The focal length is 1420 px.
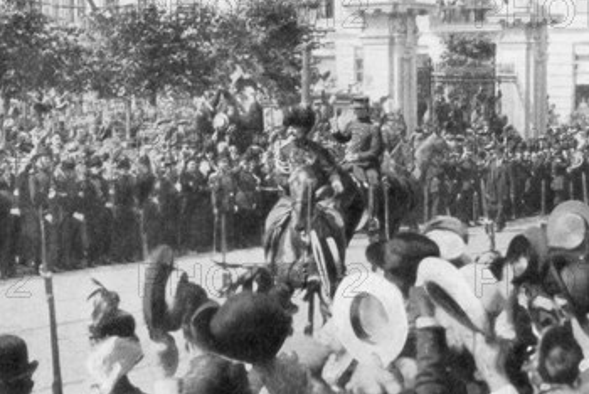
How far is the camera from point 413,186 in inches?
676

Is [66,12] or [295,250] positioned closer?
[295,250]

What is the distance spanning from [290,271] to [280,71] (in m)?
9.93

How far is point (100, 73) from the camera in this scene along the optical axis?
2326 cm

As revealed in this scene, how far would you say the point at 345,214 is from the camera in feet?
40.8

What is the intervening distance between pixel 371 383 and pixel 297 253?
25.0 feet

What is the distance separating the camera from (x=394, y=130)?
21.7 metres

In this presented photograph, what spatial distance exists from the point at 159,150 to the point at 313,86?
3.68 metres

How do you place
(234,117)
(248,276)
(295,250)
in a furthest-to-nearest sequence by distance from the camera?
(234,117), (295,250), (248,276)

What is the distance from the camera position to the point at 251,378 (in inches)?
179

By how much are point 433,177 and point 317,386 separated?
15963 millimetres

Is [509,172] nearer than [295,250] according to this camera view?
No

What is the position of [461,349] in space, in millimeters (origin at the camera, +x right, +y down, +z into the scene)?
(579, 526, 4901)

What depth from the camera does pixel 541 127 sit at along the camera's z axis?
84.9 ft

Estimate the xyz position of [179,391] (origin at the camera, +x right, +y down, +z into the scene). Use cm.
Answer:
(-39, 65, 474)

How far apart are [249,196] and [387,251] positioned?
12.3m

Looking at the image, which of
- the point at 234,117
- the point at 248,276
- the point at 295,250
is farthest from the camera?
the point at 234,117

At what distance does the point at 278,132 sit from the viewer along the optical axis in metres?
13.6

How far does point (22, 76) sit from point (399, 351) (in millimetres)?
19215

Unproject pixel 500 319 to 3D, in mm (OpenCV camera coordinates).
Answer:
(776, 459, 5337)

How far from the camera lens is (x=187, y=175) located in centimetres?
1802

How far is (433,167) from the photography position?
67.4ft

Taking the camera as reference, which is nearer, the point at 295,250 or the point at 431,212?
the point at 295,250
